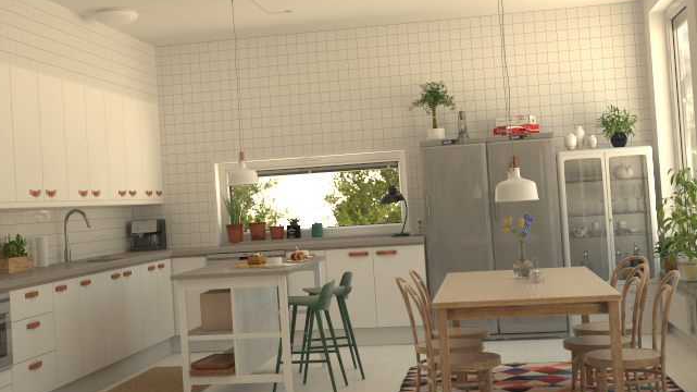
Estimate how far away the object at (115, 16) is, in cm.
768.0
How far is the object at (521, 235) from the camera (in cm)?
573.0
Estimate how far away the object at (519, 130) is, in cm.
852.0
